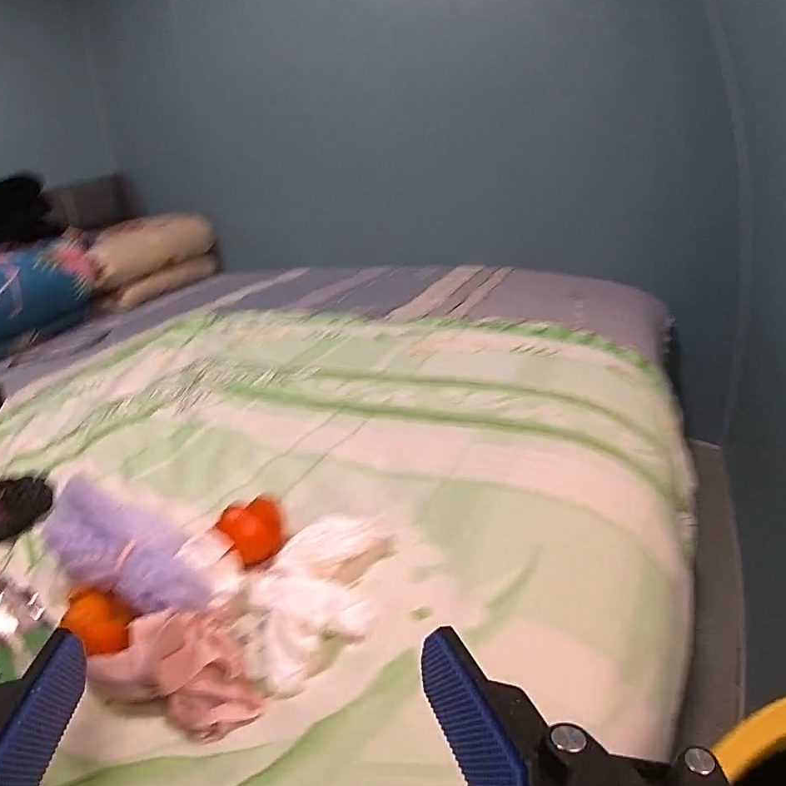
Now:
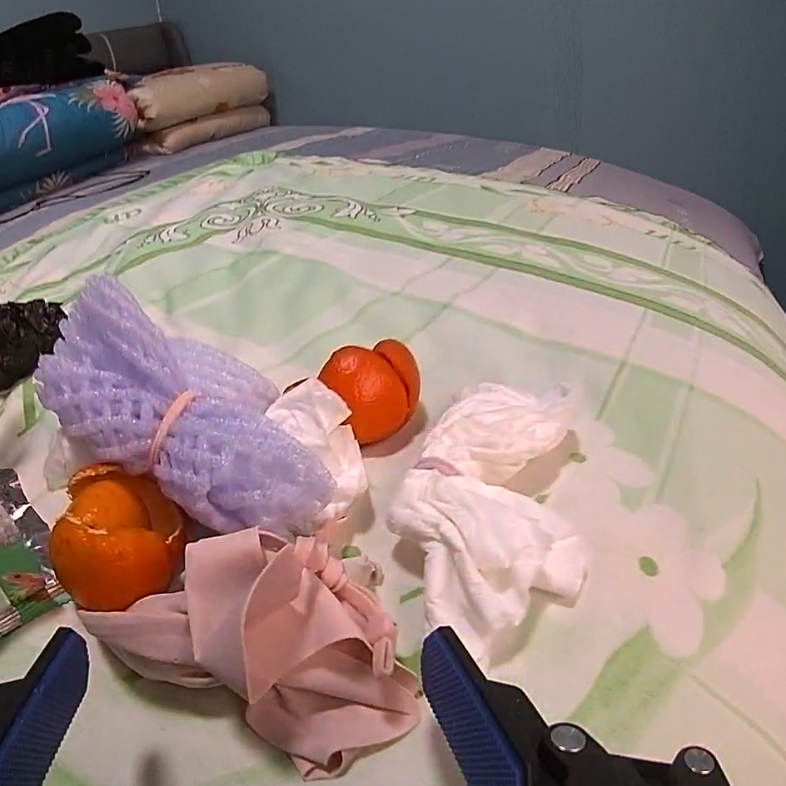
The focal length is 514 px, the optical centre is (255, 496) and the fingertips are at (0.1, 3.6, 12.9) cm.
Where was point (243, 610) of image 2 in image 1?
[159, 650]
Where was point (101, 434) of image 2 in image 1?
[84, 568]
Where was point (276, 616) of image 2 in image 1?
[177, 654]
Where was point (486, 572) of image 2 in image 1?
[296, 627]
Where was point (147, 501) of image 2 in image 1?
[111, 606]
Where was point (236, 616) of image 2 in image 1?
[155, 653]
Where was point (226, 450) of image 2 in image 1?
[152, 571]
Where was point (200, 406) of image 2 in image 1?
[141, 547]
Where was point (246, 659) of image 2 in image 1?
[160, 672]
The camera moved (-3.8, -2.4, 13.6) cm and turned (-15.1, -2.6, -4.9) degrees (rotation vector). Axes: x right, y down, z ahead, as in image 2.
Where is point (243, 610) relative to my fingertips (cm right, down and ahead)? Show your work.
Match in image 1: (159, 650)
Lens distortion: too large to triangulate
Depth by eye ~ 12.0 cm
Right of the camera = (x - centre x) * depth / focal length = (243 - 255) * 12.0 / 514 = -0.3 cm
Down from the camera = (y - centre y) * depth / focal length = (610 - 496) * 12.0 / 514 = 2.7 cm
Offset = (right, down, depth) - fingertips = (-0.3, 2.7, 12.0) - (0.1, 3.6, 12.9) = (-0.4, -0.9, -0.9) cm
Between the fingers? maybe
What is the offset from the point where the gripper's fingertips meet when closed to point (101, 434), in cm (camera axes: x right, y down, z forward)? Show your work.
Match in image 1: (84, 568)
Lens distortion: too large to triangulate
Depth by eye ~ 18.3 cm
Right of the camera ~ -5.7 cm
Down from the camera ~ -2.3 cm
Offset = (right, down, depth) - fingertips = (-5.7, -2.3, 18.3) - (0.1, 3.6, 12.9) = (-5.8, -5.9, 5.4) cm
Between the fingers? no
